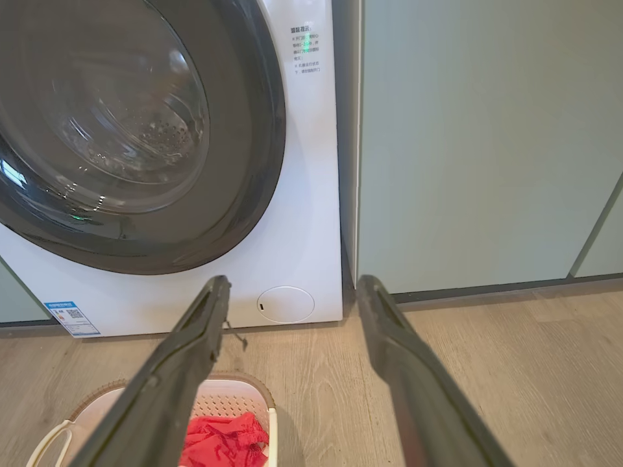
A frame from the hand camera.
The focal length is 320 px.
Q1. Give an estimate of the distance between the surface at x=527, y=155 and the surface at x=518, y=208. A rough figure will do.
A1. Close to 10 centimeters.

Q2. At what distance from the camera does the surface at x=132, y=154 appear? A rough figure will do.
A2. The camera is 45 centimeters from the surface at x=132, y=154.

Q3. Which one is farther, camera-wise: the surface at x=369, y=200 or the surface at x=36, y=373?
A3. I think the surface at x=36, y=373.

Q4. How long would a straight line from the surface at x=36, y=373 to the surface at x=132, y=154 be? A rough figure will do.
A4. They're about 57 centimeters apart.

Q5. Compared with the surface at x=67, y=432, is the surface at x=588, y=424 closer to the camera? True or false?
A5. False.

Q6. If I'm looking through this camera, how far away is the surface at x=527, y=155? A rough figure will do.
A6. That's 49 centimeters.

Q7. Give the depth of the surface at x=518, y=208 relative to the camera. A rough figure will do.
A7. 54 centimeters.

